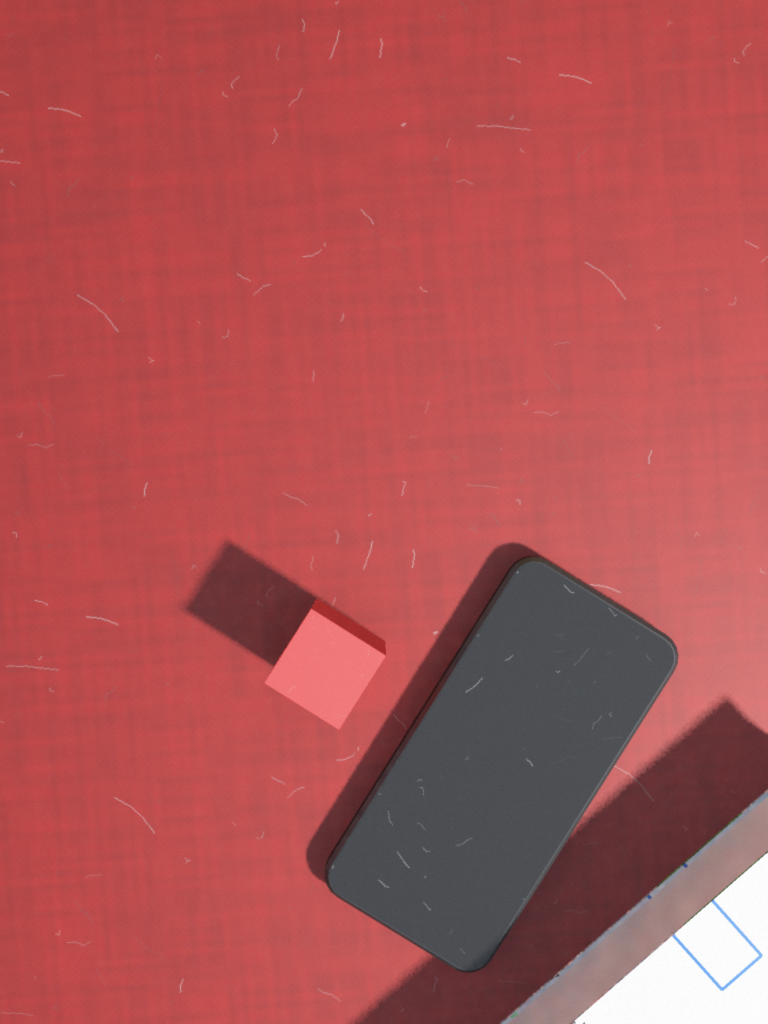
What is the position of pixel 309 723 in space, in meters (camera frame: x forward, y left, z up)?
(0.358, 0.027, -0.077)

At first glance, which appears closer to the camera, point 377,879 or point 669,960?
point 669,960

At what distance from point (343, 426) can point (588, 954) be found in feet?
0.695

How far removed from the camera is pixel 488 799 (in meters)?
0.351

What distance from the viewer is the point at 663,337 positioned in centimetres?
35.4

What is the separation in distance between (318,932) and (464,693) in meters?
0.104

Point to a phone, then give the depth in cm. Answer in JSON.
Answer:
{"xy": [500, 764], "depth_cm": 35.1}

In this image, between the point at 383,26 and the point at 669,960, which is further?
the point at 383,26

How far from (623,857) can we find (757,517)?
0.133 m

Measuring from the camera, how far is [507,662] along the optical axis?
1.146 ft

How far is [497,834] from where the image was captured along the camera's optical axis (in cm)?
35.1

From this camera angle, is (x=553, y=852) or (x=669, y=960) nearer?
(x=669, y=960)

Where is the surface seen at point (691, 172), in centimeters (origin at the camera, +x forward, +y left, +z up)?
(35.2, -11.0, 12.1)

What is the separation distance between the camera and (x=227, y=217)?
35.2 centimetres

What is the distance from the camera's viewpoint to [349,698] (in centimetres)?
32.8

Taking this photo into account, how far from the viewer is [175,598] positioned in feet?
1.170

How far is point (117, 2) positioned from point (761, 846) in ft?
1.213

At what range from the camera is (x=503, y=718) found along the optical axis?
35.0cm
